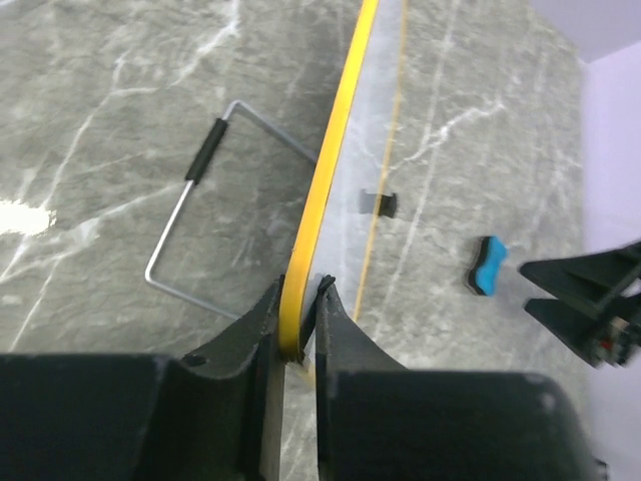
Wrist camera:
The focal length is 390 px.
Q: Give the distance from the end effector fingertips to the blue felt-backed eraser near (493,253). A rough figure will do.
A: about 38 centimetres
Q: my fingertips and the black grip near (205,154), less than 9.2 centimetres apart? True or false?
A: false
